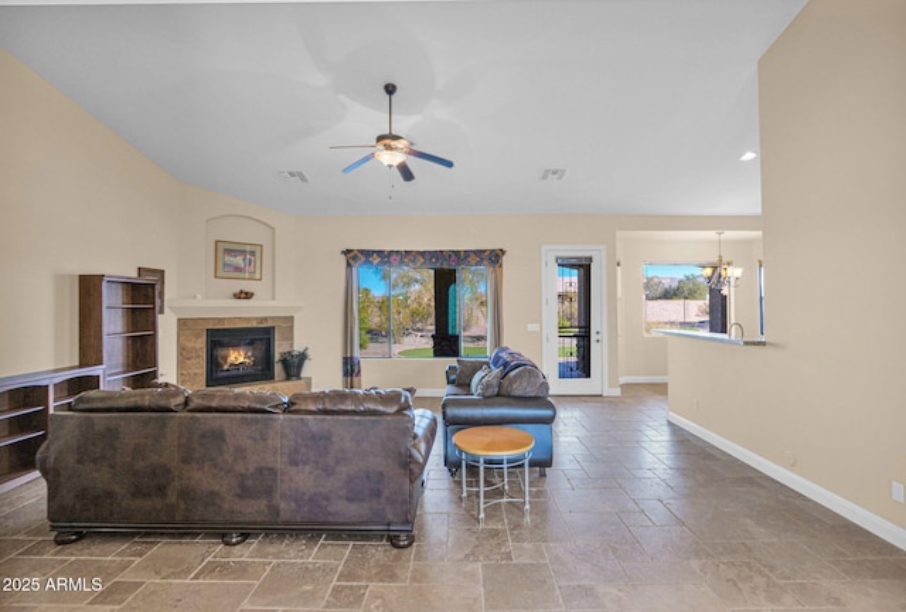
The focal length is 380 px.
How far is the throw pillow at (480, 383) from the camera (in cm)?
400.8
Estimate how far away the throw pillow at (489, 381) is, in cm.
328.1
